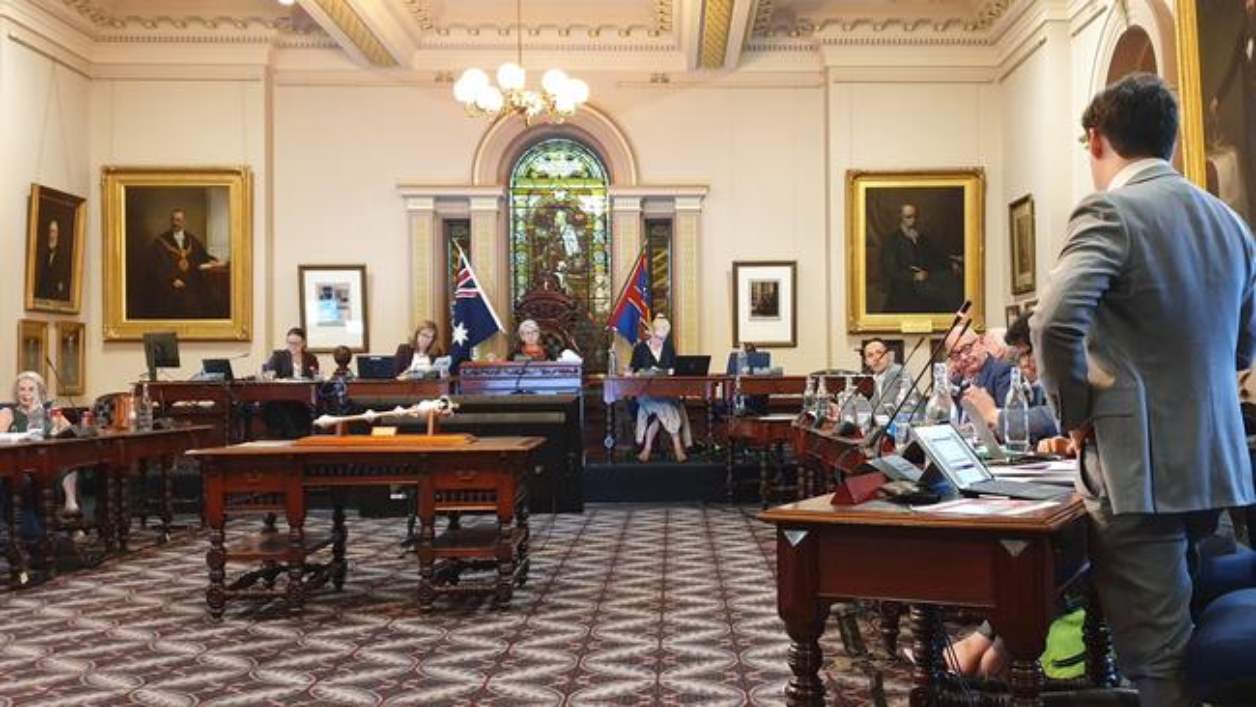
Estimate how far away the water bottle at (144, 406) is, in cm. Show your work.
Edges: (143, 382), (143, 431)
True span ≈ 37.2 cm
Span in pixels = 431 - 382 = 49 px
Focal length ≈ 1100 px
Distance = focal length · true span / span in pixels = 1100 · 37.2 / 49 = 835.1 cm
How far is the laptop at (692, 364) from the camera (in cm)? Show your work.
Edges: (673, 365), (710, 365)
True span ≈ 37.9 cm
Span in pixels = 710 - 673 = 37 px
Distance = focal length · true span / span in pixels = 1100 · 37.9 / 37 = 1126.8 cm
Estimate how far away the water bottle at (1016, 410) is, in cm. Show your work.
Edges: (1012, 367), (1015, 453)
True span ≈ 30.0 cm
Span in pixels = √((1015 - 1012)² + (453 - 367)²) = 86 px
Distance = focal length · true span / span in pixels = 1100 · 30.0 / 86 = 383.7 cm
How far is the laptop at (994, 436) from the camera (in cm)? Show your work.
Edges: (960, 404), (1045, 415)
True span ≈ 28.7 cm
Span in pixels = √((1045 - 960)² + (415 - 404)²) = 86 px
Distance = focal length · true span / span in pixels = 1100 · 28.7 / 86 = 367.1 cm
